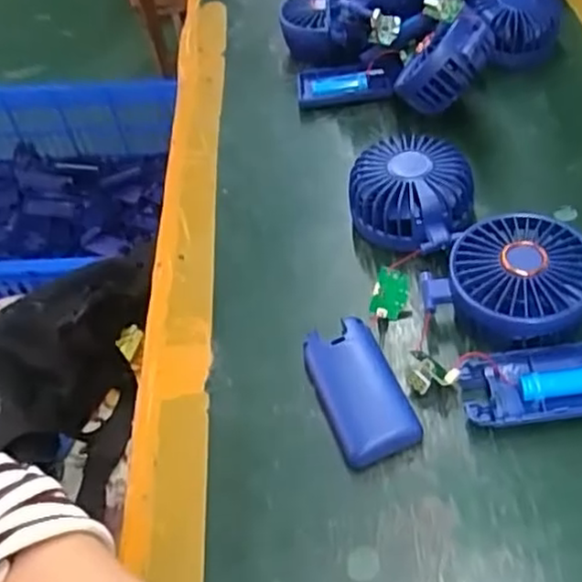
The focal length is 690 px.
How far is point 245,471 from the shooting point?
1.302ft

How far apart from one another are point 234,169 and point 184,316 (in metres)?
0.16

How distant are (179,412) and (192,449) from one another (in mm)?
27

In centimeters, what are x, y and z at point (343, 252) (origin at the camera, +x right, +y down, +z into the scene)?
(3.8, -2.8, 48.2)

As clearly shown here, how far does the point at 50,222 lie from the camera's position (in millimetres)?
1311

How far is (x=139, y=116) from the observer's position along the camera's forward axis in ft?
4.58

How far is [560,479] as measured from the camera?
1.143 feet

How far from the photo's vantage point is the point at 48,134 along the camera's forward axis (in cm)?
147.1

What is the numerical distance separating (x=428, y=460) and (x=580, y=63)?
16.20 inches

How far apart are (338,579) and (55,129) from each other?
4.255ft

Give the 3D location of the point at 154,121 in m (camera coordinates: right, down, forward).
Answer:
(-0.262, -0.335, 1.397)

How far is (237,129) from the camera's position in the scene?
2.000 ft

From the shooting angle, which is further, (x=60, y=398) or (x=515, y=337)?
(x=60, y=398)

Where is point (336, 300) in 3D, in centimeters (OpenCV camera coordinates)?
(3.0, 0.6, 44.8)

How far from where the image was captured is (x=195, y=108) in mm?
658

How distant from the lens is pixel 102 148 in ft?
4.89

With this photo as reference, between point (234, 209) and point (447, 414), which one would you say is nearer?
point (447, 414)

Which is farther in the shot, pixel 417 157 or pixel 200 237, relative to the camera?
pixel 200 237

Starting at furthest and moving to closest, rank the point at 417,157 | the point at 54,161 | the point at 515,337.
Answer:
the point at 54,161 > the point at 417,157 > the point at 515,337

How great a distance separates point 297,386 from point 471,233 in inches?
5.63

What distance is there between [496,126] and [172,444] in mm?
382

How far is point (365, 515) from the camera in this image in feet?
1.18

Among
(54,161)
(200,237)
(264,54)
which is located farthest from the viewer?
(54,161)
